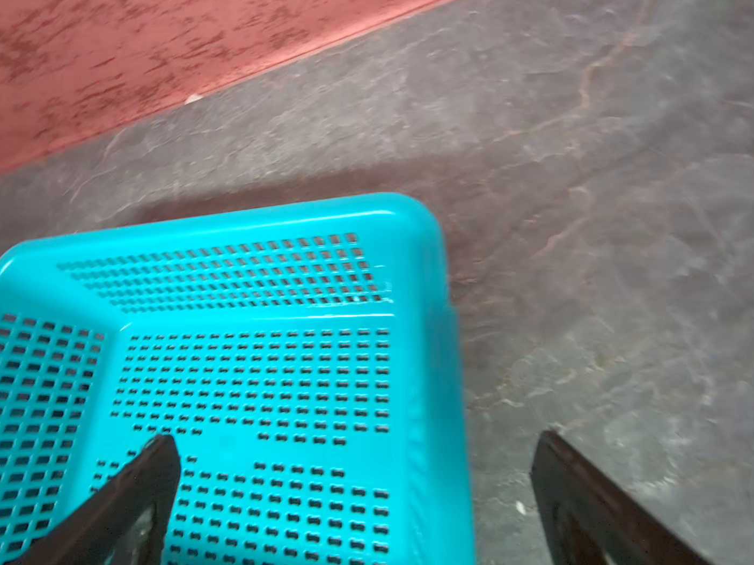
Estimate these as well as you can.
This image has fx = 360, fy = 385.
Q1. How far is the teal basket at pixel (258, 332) from where the fingertips are? Reply in plain English.
A1. roughly 234 mm

